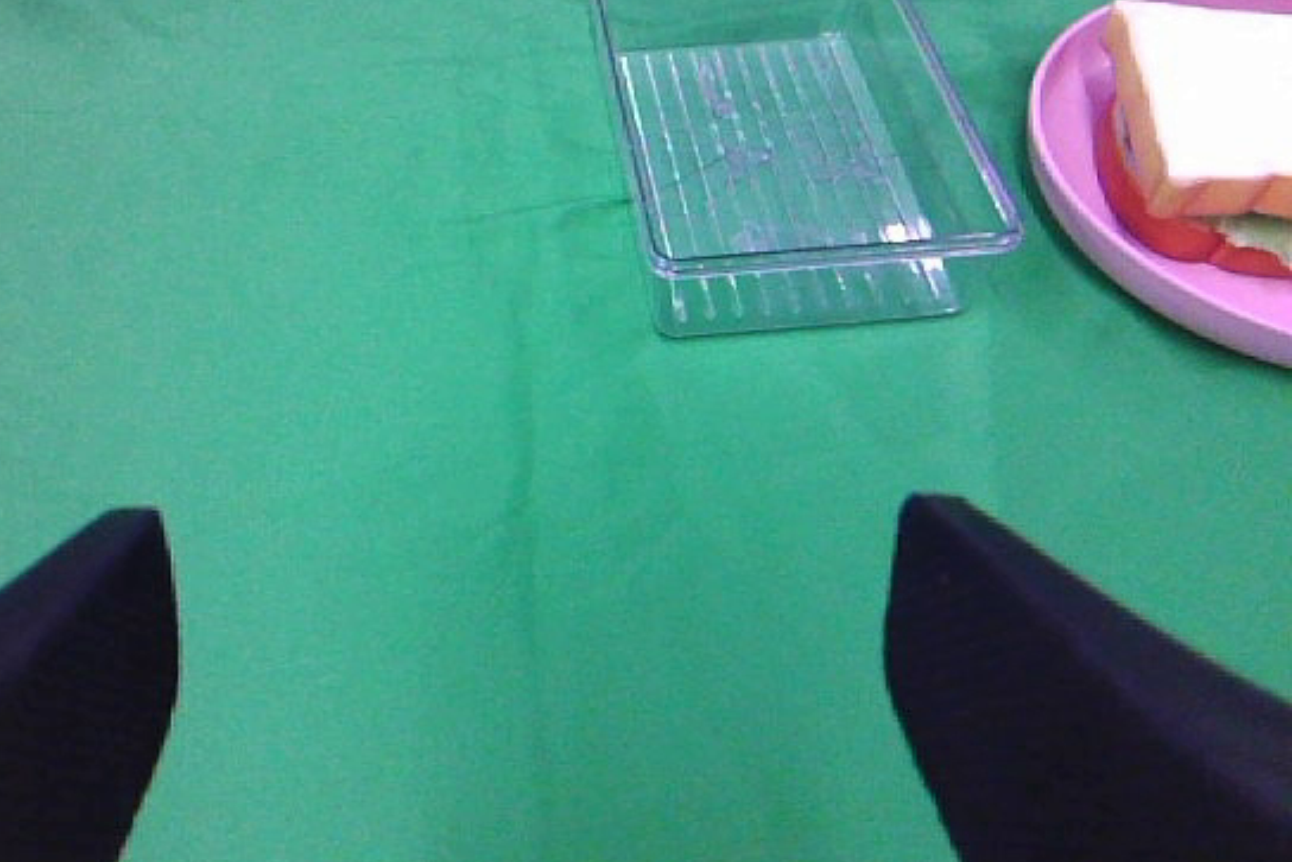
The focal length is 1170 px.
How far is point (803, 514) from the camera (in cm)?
39.8
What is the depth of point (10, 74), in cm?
55.3
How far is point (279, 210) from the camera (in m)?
0.494
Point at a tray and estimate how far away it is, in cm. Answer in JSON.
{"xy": [796, 129], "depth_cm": 52.2}
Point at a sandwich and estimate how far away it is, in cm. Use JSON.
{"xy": [1207, 115], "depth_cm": 44.6}
